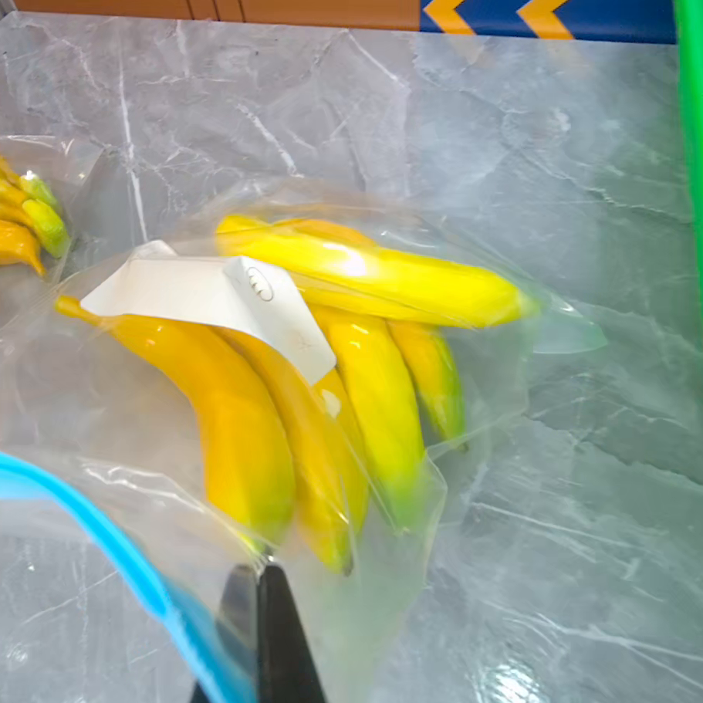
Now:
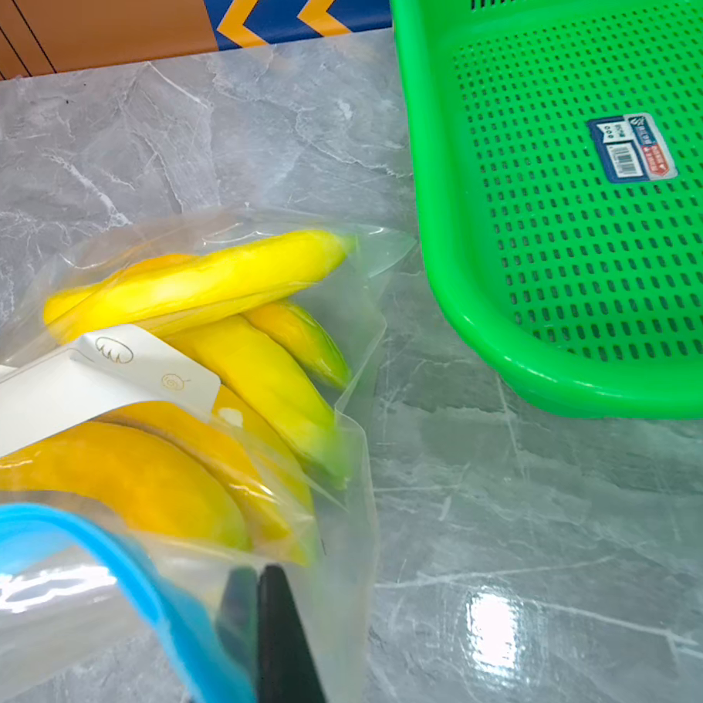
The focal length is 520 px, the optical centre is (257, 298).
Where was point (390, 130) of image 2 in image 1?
[614, 154]
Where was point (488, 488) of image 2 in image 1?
[687, 564]
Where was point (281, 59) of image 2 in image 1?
[492, 53]
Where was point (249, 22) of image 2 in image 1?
[462, 8]
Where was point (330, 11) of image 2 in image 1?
[557, 12]
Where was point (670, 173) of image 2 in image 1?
out of view
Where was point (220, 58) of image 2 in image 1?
[422, 39]
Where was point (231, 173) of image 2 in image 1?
[423, 160]
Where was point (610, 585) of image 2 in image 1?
out of view
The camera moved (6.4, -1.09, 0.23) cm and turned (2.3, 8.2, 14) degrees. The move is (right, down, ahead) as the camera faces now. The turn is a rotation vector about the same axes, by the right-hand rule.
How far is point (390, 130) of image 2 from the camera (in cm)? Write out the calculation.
In image 1: (614, 154)
Lens distortion: small, but non-square pixels can throw off triangulation
Estimated depth ≈ 38.5 cm
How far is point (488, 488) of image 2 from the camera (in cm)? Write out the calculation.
In image 1: (687, 564)
Lens distortion: small, but non-square pixels can throw off triangulation
Estimated depth ≈ 24.0 cm
